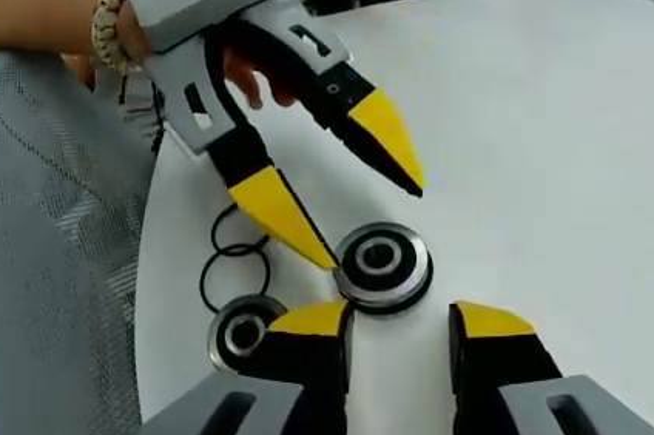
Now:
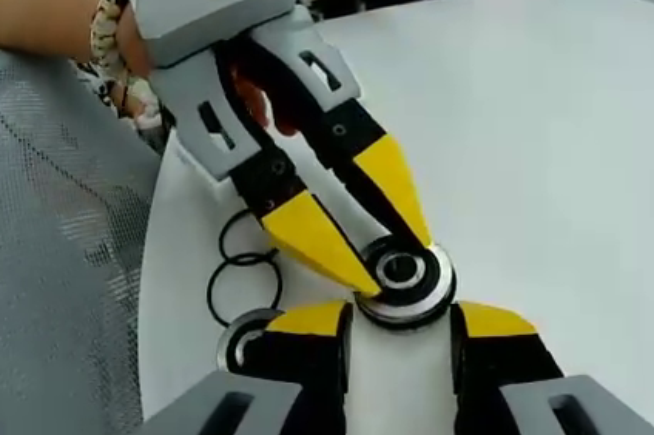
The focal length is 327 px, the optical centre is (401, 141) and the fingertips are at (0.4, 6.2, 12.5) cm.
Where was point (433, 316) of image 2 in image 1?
[411, 300]
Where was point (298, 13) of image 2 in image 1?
out of view
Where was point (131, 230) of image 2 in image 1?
[129, 228]
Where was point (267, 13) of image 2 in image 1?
out of view
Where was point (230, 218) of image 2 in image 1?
[222, 211]
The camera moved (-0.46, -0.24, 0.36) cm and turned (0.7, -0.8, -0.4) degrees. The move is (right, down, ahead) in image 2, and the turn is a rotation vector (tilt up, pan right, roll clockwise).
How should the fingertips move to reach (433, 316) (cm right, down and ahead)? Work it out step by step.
Same point in image 1: (411, 300)
Lens distortion: too large to triangulate
Depth by eye ≈ 11.2 cm
Right of the camera ≈ 1.2 cm
Down from the camera ≈ 6.7 cm
Offset = (right, down, depth) - fingertips = (1.2, 6.7, 11.2) - (0.4, 6.2, 12.5) = (0.8, 0.5, -1.3) cm
Between the fingers? yes
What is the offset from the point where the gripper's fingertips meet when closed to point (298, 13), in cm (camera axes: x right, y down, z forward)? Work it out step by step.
Same point in image 1: out of view, so can't triangulate
Depth by eye ≈ 14.9 cm
Right of the camera ≈ -5.2 cm
Down from the camera ≈ -6.4 cm
Offset = (right, down, depth) - fingertips = (-5.2, -6.4, 14.9) - (0.4, 6.2, 12.5) = (-5.6, -12.6, 2.4) cm
Between the fingers? no
